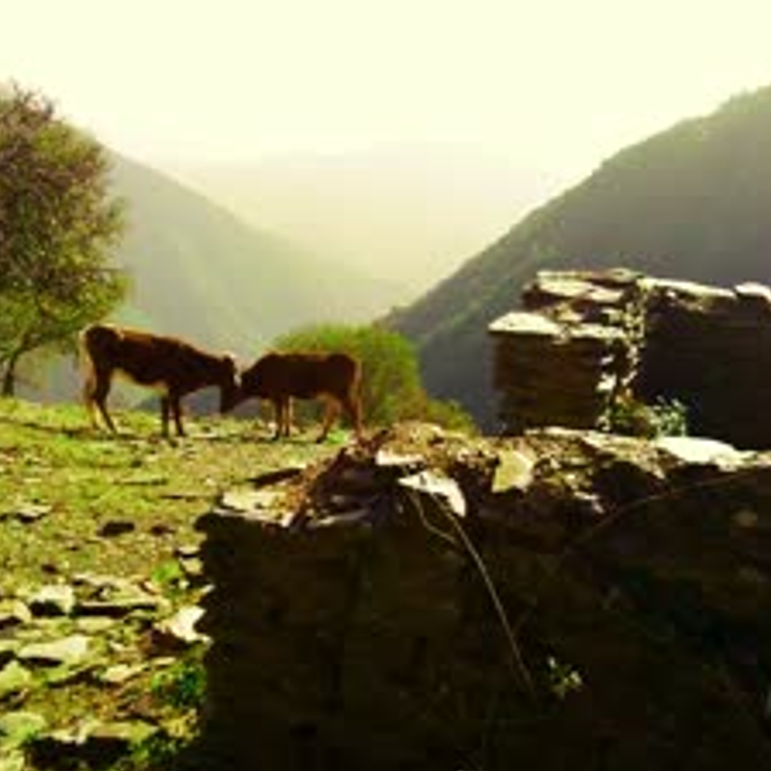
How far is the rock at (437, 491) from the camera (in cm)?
575.8
